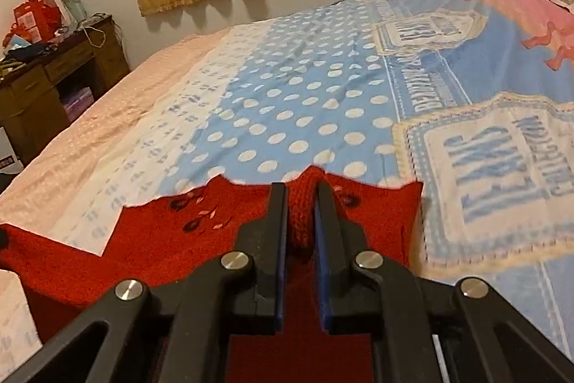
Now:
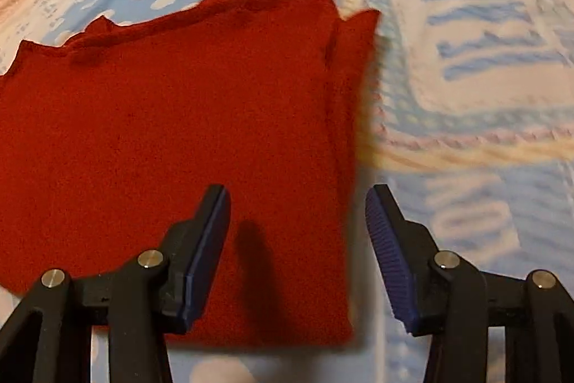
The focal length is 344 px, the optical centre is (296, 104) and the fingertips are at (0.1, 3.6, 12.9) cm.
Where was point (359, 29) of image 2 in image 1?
[411, 196]
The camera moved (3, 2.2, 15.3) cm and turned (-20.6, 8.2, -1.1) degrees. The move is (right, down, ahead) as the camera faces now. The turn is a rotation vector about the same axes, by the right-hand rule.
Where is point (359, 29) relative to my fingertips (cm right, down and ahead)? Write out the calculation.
Same point in image 1: (411, 196)
Lens distortion: too large to triangulate
Depth by eye ≈ 22.0 cm
Right of the camera ≈ 4.2 cm
Down from the camera ≈ -4.9 cm
From the fingertips = (right, down, depth) − fingertips = (4.2, -4.9, 22.0) − (0.1, 3.6, 12.9) = (4.1, -8.5, 9.1) cm
Between the fingers? no
